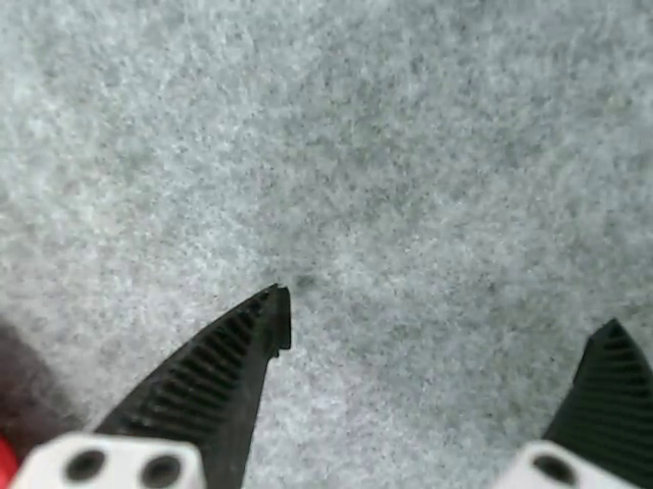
Find the depth of the spot at [229, 312]. (Unit: mm) Number only.
Answer:
110
Find the depth of the spot at [604, 341]. (Unit: mm) Number only.
Answer:
109
Find the depth of the spot at [210, 315]. (Unit: mm) Number only.
Answer:
129
Find the depth of the spot at [252, 351]. (Unit: mm) Number only.
Answer:
103
Find the depth of the spot at [618, 122]. (Unit: mm) Number only.
Answer:
106
Find the depth of the spot at [337, 36]. (Unit: mm) Number only.
Answer:
106
